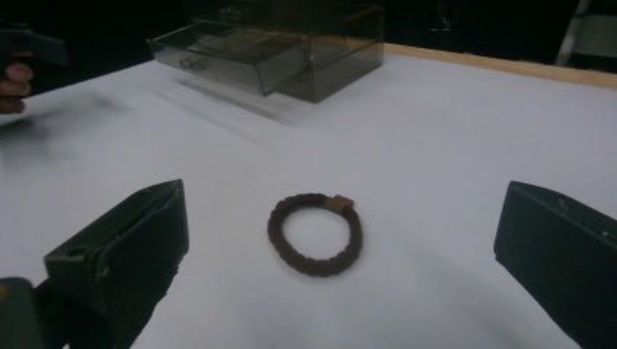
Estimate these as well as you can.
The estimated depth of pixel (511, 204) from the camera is 3.3 inches.
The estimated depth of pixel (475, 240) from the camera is 7.1 inches.
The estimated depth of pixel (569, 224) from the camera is 2.7 inches.
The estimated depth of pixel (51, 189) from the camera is 10.6 inches.
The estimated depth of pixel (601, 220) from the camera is 2.7 inches.
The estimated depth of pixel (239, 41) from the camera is 15.0 inches.
